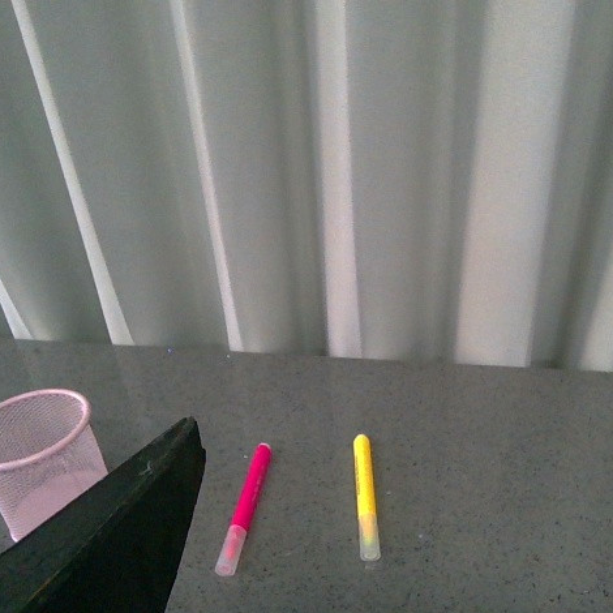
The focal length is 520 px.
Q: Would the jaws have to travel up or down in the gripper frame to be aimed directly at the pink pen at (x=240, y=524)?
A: down
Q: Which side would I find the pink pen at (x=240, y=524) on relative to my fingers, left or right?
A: left
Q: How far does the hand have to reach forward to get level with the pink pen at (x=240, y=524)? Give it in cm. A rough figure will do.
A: 20
